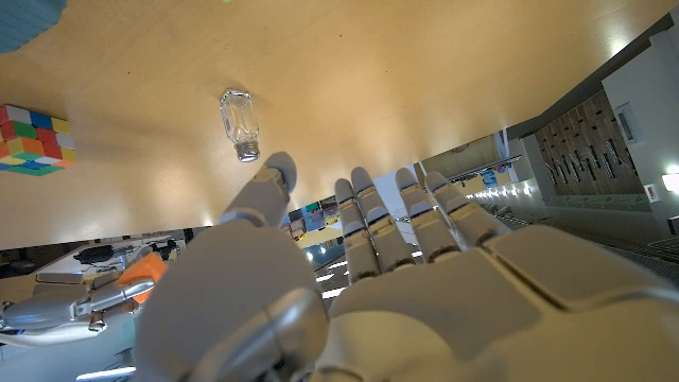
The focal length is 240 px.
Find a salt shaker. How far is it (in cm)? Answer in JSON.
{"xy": [239, 123], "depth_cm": 35.6}
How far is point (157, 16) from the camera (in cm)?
23.0
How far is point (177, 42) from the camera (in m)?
0.26
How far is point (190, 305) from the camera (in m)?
0.06
